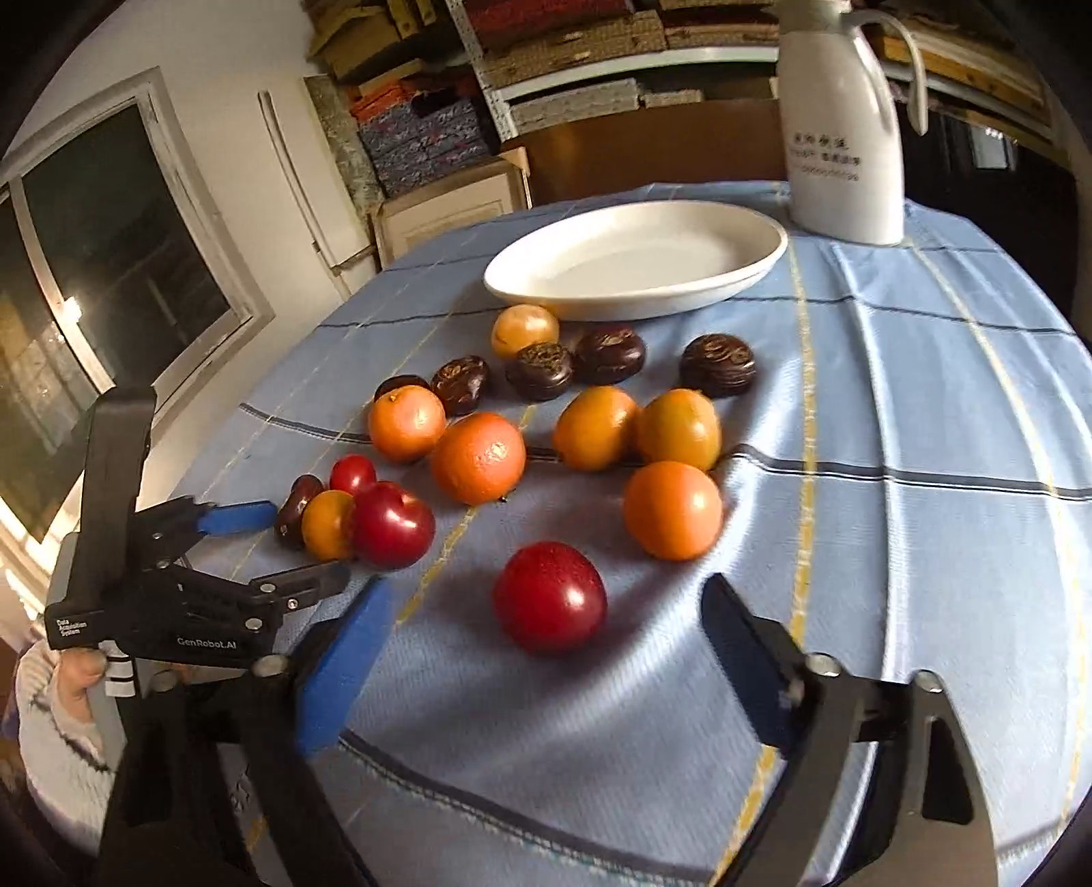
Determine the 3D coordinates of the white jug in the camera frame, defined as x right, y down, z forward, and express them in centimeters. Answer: (28.2, -28.8, 24.7)
